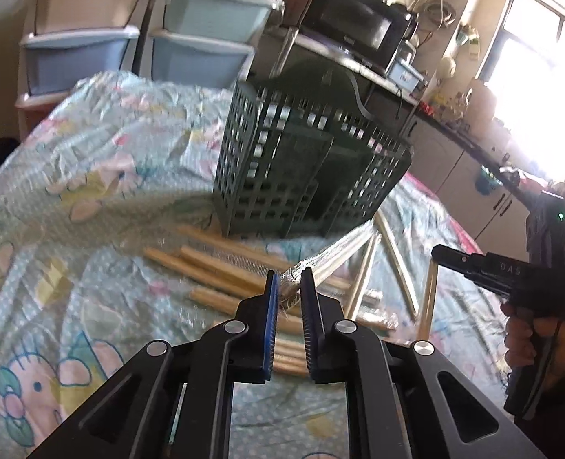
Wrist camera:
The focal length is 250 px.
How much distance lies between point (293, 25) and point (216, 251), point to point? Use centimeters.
About 78.2cm
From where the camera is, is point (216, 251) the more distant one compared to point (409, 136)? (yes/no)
No
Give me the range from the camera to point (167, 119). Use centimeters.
About 33.2cm
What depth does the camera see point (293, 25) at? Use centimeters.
About 60.4cm
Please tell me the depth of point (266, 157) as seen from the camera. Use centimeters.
About 17.1cm
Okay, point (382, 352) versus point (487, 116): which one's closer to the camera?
Point (382, 352)
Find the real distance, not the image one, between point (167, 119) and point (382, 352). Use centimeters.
About 39.7cm
